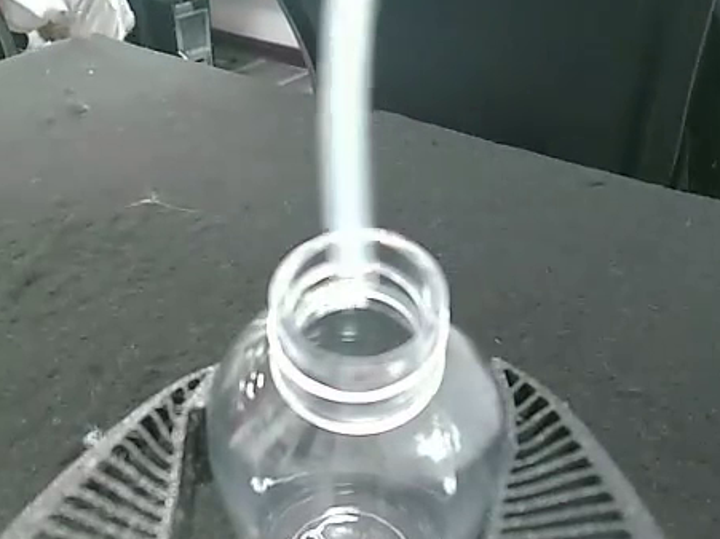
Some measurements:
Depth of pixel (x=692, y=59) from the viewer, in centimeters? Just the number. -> 67.8
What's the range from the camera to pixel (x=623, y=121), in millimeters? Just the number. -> 752
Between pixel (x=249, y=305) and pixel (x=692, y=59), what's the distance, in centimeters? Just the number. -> 51.8
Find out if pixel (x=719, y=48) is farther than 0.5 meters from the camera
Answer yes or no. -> Yes
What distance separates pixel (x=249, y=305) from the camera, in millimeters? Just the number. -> 368
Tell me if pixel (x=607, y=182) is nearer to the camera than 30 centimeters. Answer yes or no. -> No
